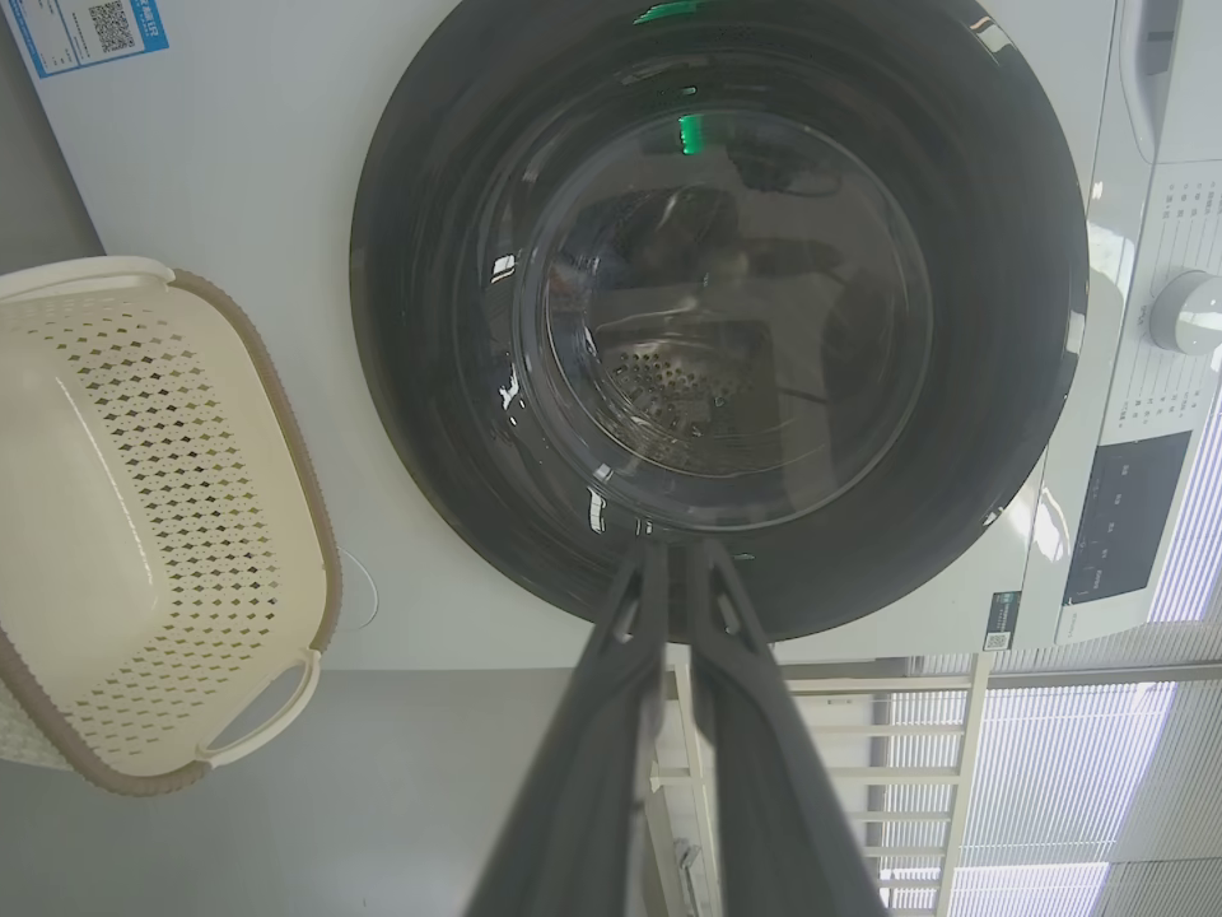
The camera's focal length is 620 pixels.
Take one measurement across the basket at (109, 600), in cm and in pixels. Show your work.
Physical span ≈ 27.7 cm
Edge pixels: (109, 257), (109, 789)
Span in pixels = 789 - 257 = 532 px
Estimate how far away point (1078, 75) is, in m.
0.343
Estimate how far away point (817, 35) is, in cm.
33.3
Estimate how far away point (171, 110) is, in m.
0.383
